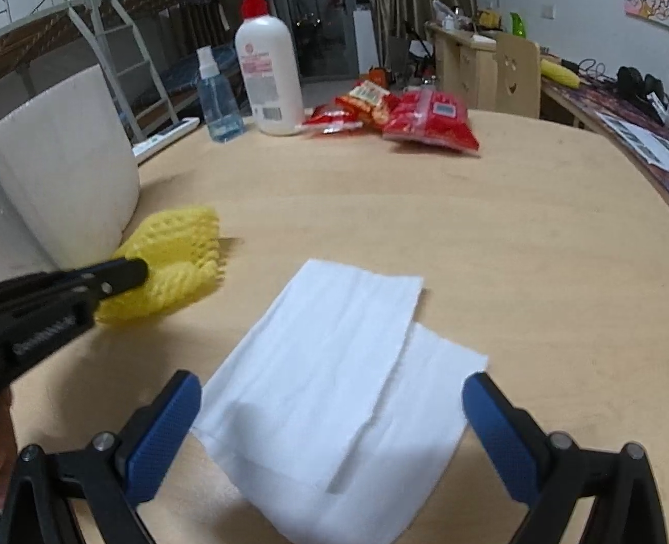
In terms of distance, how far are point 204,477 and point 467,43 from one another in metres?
1.72

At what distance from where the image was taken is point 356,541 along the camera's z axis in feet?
0.29

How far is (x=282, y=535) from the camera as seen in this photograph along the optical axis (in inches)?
3.65

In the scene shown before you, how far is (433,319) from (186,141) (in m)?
0.42

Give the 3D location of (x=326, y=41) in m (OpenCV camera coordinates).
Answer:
(-0.079, -2.607, 2.859)

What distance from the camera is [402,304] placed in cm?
15.8

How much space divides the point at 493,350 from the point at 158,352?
0.606 feet

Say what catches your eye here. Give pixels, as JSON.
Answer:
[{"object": "paper roll", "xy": [59, 166]}, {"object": "net", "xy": [177, 253]}]

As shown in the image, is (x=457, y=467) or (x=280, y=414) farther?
(x=280, y=414)

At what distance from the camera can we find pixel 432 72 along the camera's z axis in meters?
2.25

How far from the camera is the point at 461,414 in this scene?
118 mm

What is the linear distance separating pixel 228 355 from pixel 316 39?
3.81 meters

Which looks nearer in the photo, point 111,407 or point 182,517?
point 182,517

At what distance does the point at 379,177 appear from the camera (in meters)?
0.25

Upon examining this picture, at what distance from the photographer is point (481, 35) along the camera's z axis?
1.49m

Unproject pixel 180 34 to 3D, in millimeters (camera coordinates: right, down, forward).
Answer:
(-1826, -2882, 2619)

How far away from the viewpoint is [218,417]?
12.7 centimetres
